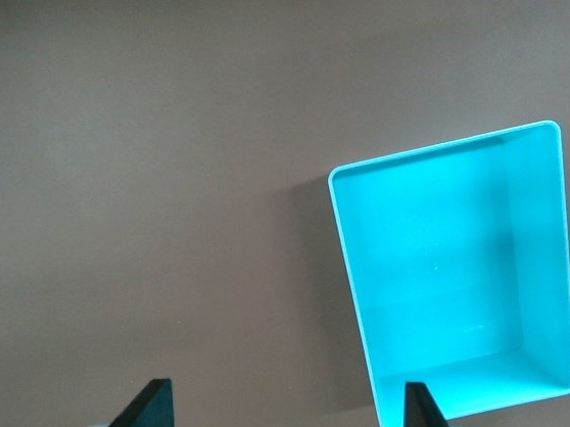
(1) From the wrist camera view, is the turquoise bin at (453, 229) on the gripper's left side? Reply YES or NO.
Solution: NO
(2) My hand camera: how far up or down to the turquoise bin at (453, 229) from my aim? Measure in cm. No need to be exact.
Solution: 4 cm up
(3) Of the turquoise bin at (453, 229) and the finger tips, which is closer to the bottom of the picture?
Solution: the finger tips
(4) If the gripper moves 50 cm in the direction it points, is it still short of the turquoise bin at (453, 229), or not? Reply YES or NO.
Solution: NO
